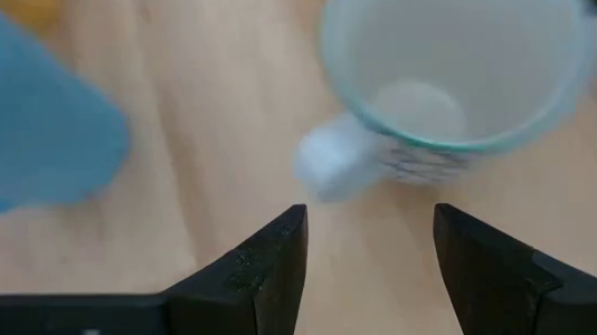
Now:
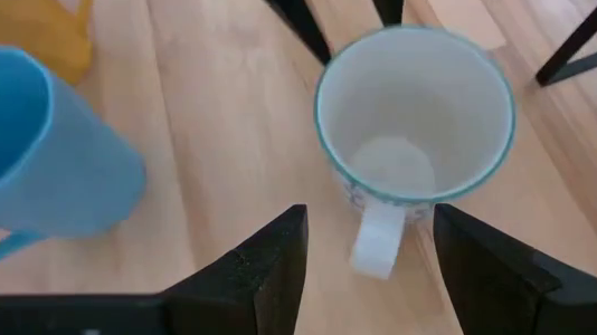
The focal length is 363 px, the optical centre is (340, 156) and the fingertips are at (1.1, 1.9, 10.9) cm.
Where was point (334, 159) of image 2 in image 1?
[345, 96]
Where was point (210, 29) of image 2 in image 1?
out of view
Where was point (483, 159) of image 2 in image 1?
[534, 105]
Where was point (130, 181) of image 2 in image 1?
[110, 140]
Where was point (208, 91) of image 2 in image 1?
[196, 35]
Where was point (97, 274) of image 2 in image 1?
[82, 246]
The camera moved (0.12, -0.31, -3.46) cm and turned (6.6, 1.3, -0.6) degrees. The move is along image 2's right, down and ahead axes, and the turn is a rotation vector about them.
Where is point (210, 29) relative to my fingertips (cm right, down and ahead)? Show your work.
Same point in image 1: out of view, so can't triangulate
Depth ≈ 30.7 cm
Right of the camera ≈ -11.0 cm
Down from the camera ≈ -10.9 cm
From the fingertips = (right, down, depth) − fingertips = (-11.0, -10.9, 30.7) − (1.1, 1.9, 10.9) = (-12.1, -12.8, 19.8) cm
Is that point where the fingertips would close? no
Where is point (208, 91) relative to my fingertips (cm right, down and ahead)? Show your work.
Same point in image 1: (196, 35)
Lens distortion: small
With the camera's turn undone = (196, 35) rotated by (-6.6, -1.3, 0.6) degrees = (192, 78)
Parallax in x = 192 − 208 = -16 px
Pixels from centre = 192 − 340 = -148 px
Depth = (focal length × move right − pixels from centre × move ahead) ÷ parallax = (363 × 0.12 − (-148) × (-3.46)) ÷ (-16) = (43.56 − 512.08) ÷ (-16) = -468.52 ÷ (-16) = 29.3 cm
Right of the camera = (x − centre x) × depth ÷ focal length = (208 − 340) × 29.3 ÷ 363 = -10.7 cm
Down from the camera = (y − centre y) × depth ÷ focal length = (91 − 156) × 29.3 ÷ 363 = -5.2 cm
From the fingertips = (right, down, depth) − fingertips = (-10.7, -5.2, 29.3) − (1.1, 1.9, 10.9) = (-11.8, -7.1, 18.4) cm
Is that point where the fingertips would close? no
